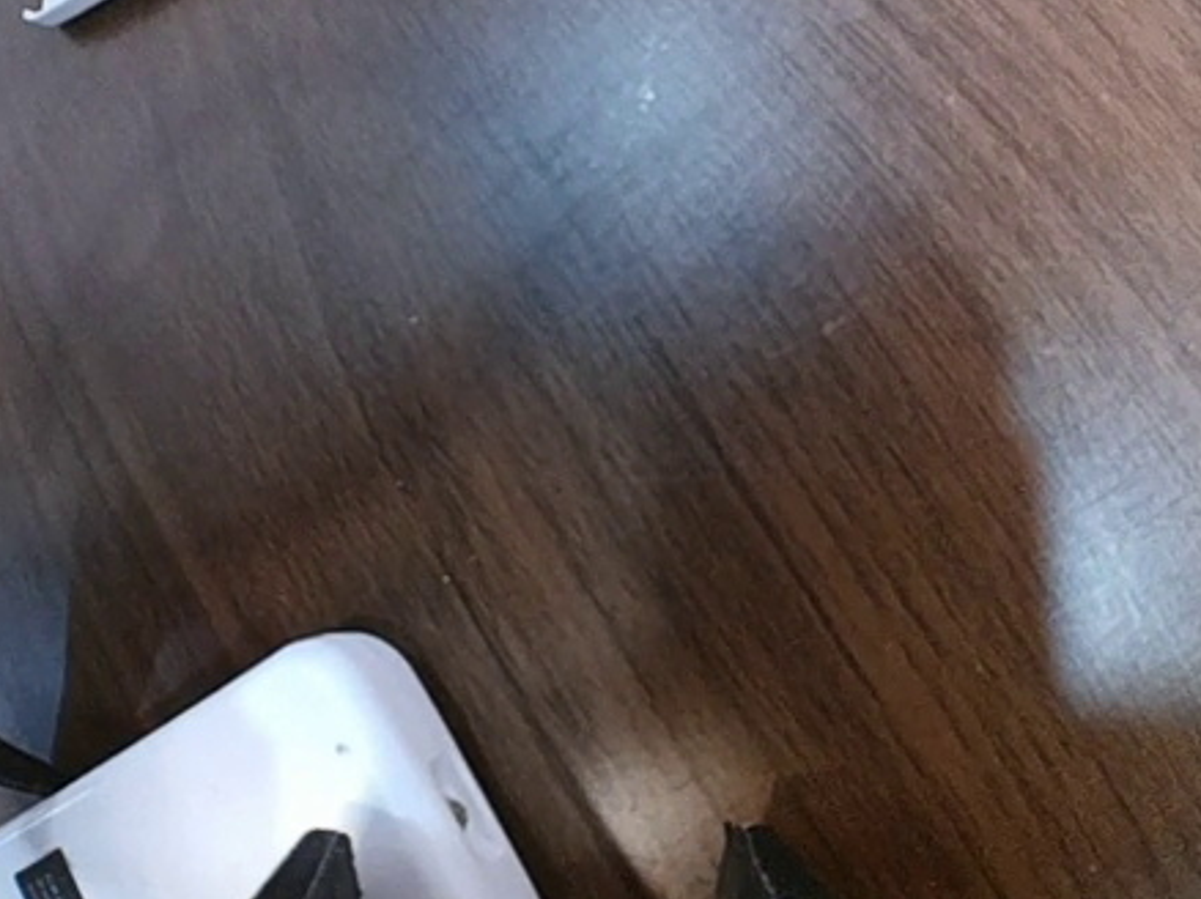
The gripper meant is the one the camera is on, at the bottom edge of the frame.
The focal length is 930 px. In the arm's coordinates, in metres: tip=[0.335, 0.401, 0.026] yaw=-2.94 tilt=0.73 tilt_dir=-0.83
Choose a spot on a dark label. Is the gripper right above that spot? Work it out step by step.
Dark label: at (50, 889)
Going straight down, the gripper lands at: (580, 845)
Gap right in the picture: about -0.079 m
Gap up in the picture: about -0.018 m
Picture right, in the arm's axes = (cos(yaw), sin(yaw)) = (cos(-2.94), sin(-2.94)) = (-0.980, -0.200)
Picture up, in the arm's axes = (-sin(yaw), cos(yaw)) = (0.200, -0.980)
Move = gap right * picture right + gap up * picture up = -0.079 * (-0.980, -0.200) + (-0.018) * (0.200, -0.980) = (0.074, 0.033) m
Goal = tip + move = (0.335, 0.401) + (0.074, 0.033) = (0.409, 0.434) m
Distance to move = sqrt(0.074^2 + 0.033^2) = 0.081 m
Lined up (within 0.02 m)? 0.081 >= 0.02, so no
